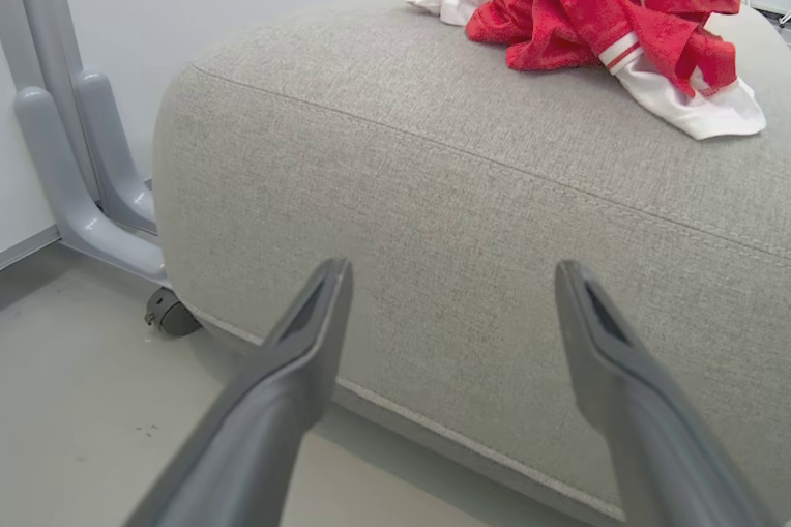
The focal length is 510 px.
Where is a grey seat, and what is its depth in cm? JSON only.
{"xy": [361, 144], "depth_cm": 31.8}
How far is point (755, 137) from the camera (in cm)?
31.4
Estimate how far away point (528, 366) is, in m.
0.31
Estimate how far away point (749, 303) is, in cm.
26.3
